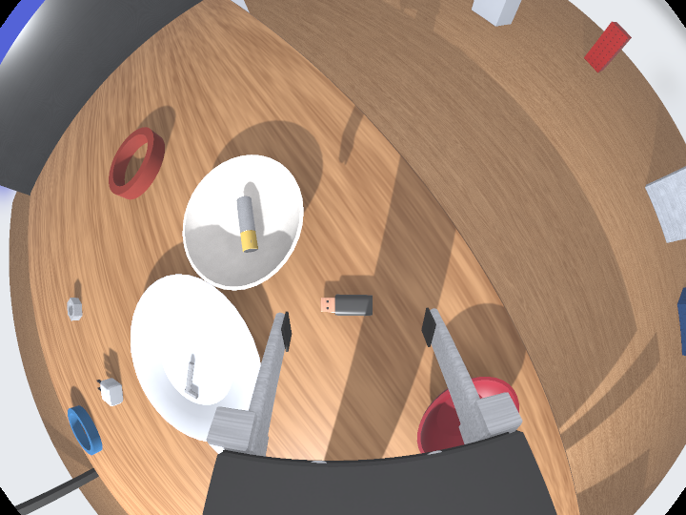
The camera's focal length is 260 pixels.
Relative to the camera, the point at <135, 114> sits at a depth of 0.281m.
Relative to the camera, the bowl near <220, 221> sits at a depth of 0.231m.
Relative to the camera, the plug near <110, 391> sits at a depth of 0.206m.
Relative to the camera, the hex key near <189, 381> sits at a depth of 0.211m.
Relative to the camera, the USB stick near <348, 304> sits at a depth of 0.204m.
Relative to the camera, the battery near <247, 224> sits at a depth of 0.213m.
